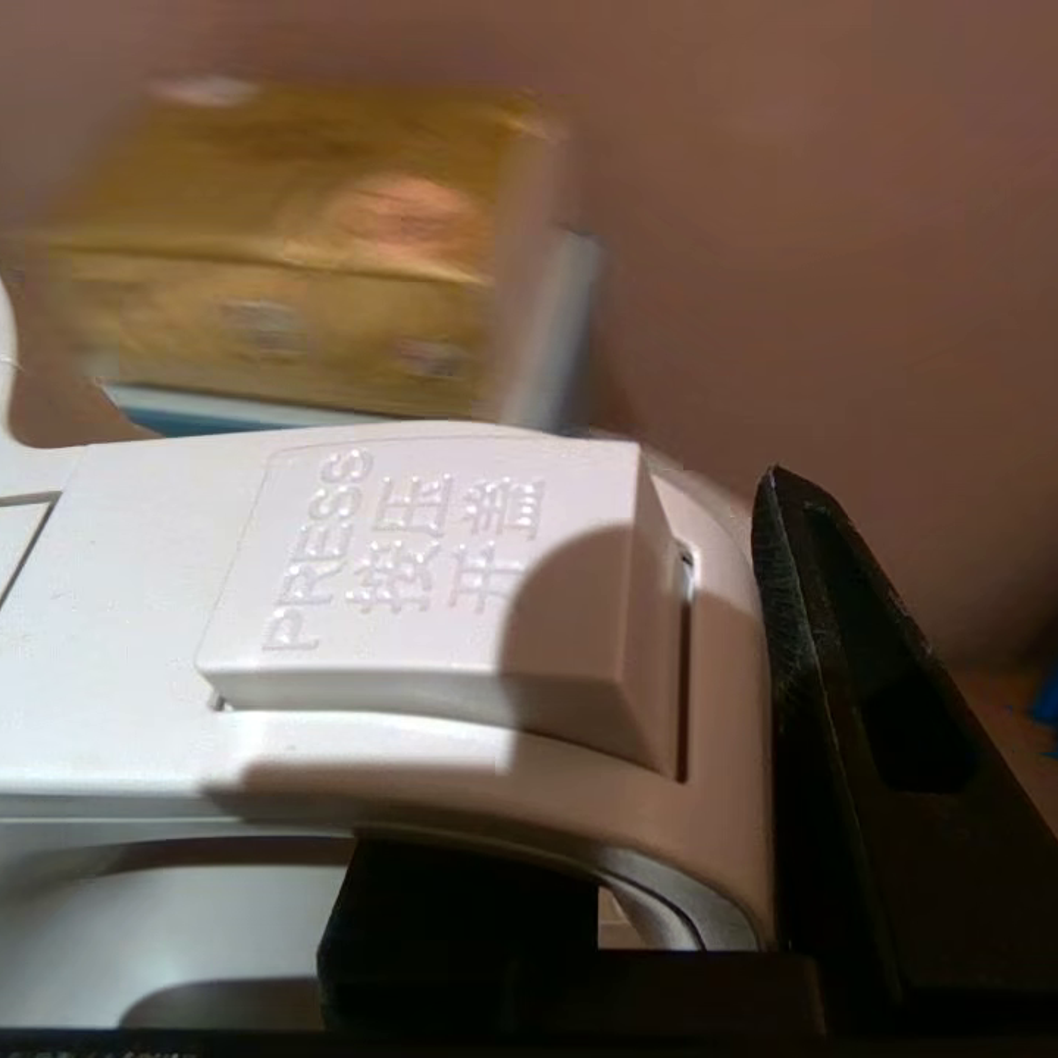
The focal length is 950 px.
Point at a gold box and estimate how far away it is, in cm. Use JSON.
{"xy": [299, 240], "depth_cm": 26.2}
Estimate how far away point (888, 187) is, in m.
0.402
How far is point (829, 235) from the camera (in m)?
0.420
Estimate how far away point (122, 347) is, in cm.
29.2
